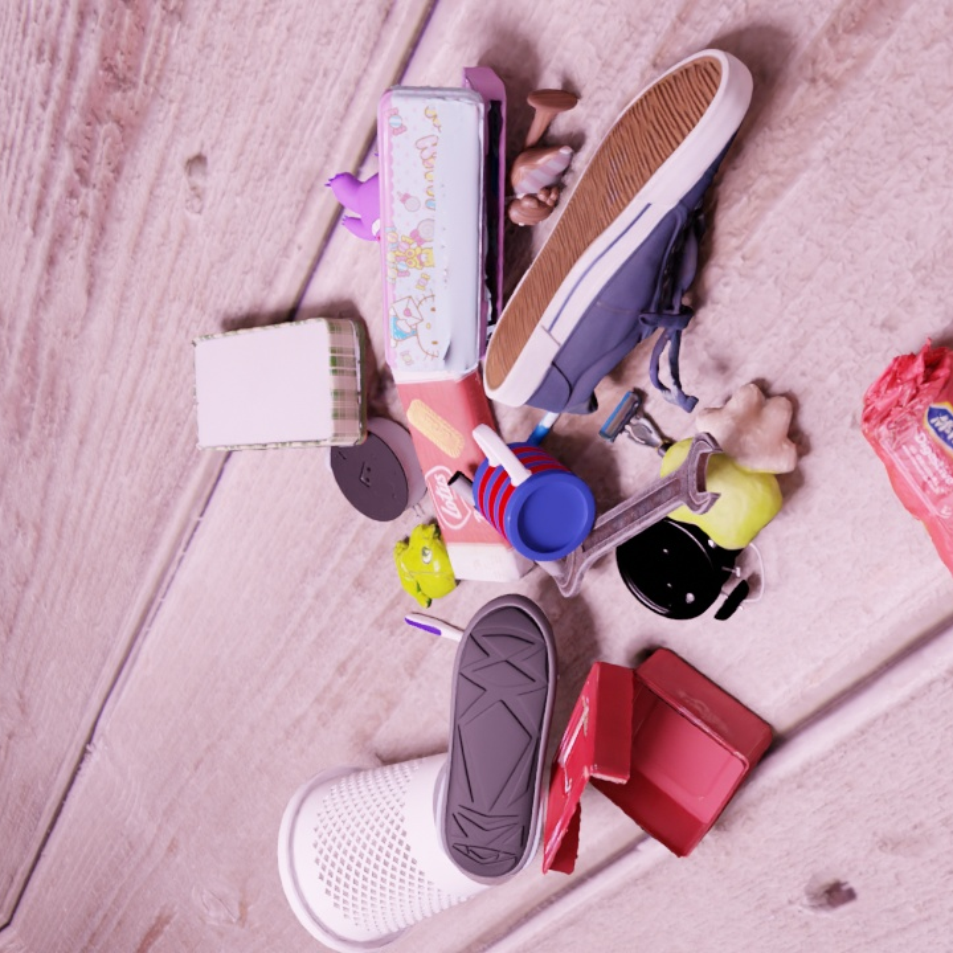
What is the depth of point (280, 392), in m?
1.10
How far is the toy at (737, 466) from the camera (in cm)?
86.7
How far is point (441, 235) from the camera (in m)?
0.85
